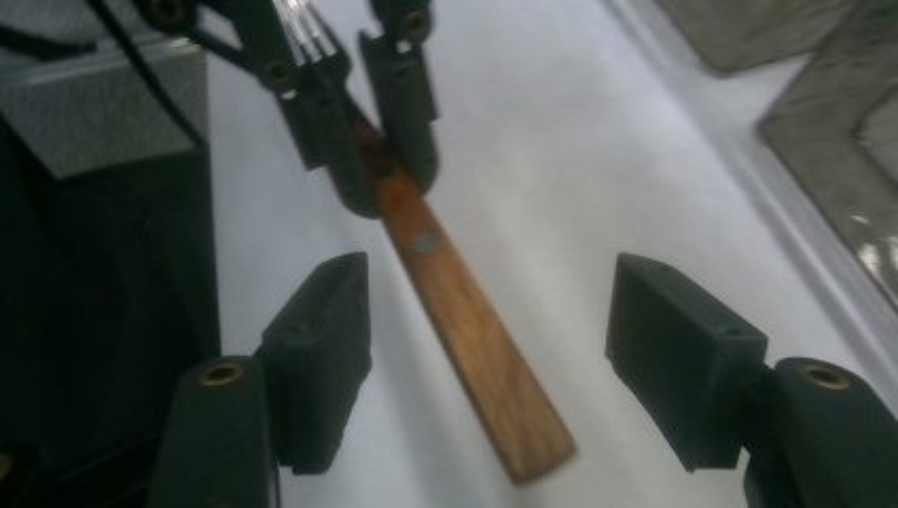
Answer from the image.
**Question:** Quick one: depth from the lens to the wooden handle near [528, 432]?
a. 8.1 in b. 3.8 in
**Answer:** b

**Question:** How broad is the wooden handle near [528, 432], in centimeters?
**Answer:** 1.3 cm

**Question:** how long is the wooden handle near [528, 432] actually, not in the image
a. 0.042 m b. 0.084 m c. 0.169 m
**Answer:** b

